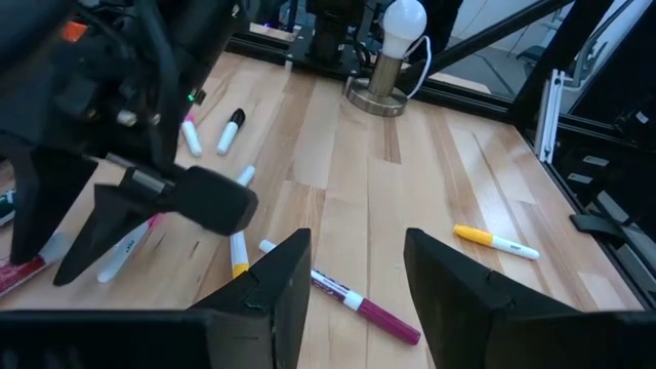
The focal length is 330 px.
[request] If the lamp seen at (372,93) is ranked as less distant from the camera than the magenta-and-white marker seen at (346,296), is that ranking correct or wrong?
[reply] wrong
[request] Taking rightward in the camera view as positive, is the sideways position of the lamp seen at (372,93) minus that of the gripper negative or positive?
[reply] positive
